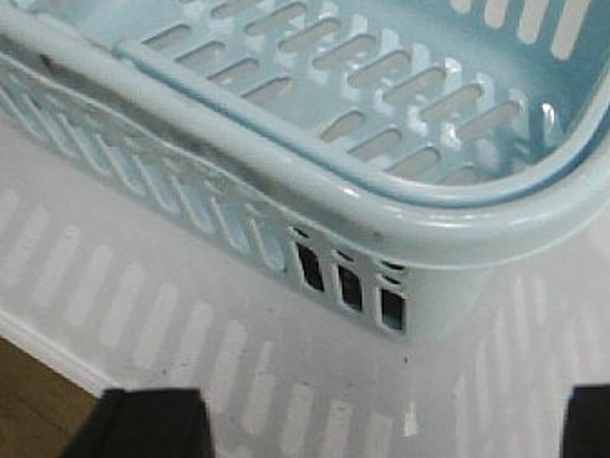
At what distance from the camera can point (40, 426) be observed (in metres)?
1.21

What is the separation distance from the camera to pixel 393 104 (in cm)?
45.7

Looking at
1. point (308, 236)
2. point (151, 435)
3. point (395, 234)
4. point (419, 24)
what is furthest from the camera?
point (419, 24)

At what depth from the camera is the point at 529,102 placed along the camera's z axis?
45.5cm

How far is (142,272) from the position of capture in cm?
43.0

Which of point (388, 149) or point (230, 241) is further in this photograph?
point (388, 149)

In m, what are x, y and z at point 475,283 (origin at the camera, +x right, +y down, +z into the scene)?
(0.065, 0.021, 0.337)

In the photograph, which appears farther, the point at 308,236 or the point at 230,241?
the point at 230,241

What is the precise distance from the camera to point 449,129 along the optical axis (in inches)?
17.68

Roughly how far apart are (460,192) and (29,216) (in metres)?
0.28

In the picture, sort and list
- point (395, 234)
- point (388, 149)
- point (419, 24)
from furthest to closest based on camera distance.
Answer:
point (419, 24) → point (388, 149) → point (395, 234)

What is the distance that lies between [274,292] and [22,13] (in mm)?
193

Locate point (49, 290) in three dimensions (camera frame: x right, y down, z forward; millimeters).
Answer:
(-119, 29, 428)

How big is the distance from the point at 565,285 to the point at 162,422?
33.8 cm

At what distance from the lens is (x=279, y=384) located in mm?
401

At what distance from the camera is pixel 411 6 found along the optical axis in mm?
471

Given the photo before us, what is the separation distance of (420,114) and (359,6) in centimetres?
7.6

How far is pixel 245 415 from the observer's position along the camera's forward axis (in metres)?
0.40

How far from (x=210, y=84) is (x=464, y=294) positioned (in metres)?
0.14

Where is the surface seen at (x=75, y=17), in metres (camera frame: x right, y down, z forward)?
(-0.120, -0.111, 0.477)

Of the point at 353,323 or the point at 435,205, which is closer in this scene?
the point at 435,205

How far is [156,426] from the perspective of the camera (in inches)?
4.15

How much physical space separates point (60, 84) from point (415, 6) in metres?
0.25
